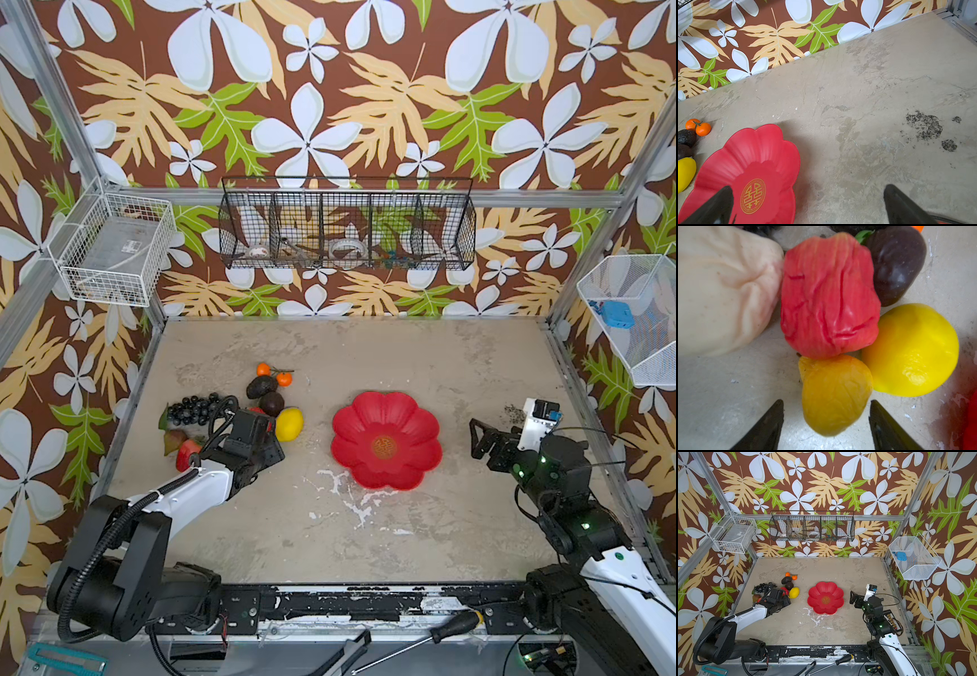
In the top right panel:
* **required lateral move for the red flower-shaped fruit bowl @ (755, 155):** Left.
